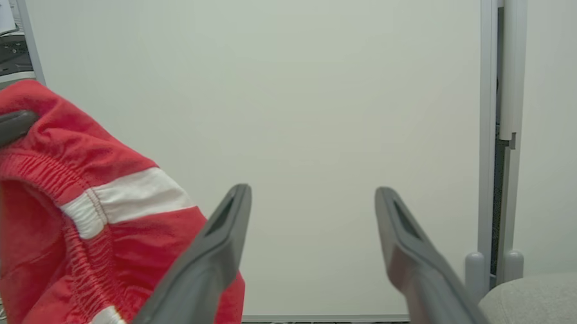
Question: How far apart are pixel (275, 255) and pixel (110, 33) in real space, point to point?
Answer: about 24.4 inches

Question: How far apart are pixel (529, 60) and pixel (222, 130) in real space, point to point?
Answer: about 24.8 inches

Question: How far apart are pixel (213, 275) and pixel (309, 189) in real space, point to point?
Answer: about 25.0 inches

Question: From where this photo was taken, how far away is pixel (309, 189)?
Answer: about 28.0 inches

Question: pixel (213, 275) or pixel (6, 187) nearer to camera
Answer: pixel (213, 275)

Question: From the camera, how far is pixel (275, 255)?
Answer: about 30.2 inches

Question: Say which is nearer to the lens: pixel (529, 60) or pixel (222, 130).
Answer: pixel (529, 60)

Question: What's the distance from my viewpoint to pixel (110, 33)?
Answer: about 28.5 inches

